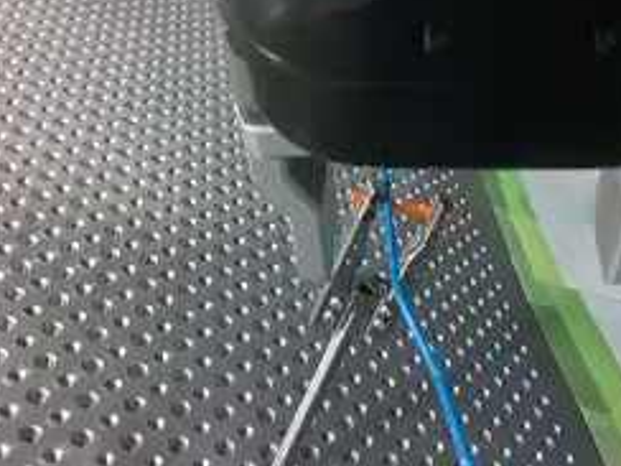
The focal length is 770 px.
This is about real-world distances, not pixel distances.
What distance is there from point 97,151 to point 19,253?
0.109 meters

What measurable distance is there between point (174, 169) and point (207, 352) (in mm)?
158

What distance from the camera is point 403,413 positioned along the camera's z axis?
0.405m

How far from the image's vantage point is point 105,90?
0.565 metres

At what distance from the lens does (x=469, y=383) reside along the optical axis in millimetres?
440

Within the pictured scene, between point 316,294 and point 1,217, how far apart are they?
0.173m

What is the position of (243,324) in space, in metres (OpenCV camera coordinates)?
(-0.036, 0.049, 0.422)

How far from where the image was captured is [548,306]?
1.714 feet

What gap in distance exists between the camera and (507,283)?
0.529 metres

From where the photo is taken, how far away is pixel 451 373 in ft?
1.447

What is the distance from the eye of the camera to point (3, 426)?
1.105ft

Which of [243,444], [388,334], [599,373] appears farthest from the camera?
[599,373]

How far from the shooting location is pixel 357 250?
26.1cm

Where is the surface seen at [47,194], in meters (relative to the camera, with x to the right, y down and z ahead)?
(-0.146, -0.022, 0.458)

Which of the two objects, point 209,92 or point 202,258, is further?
point 209,92

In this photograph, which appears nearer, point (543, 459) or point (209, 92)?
point (543, 459)

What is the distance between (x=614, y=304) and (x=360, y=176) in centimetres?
21.2

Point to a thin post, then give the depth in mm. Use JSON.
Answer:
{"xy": [309, 406], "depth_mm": 311}
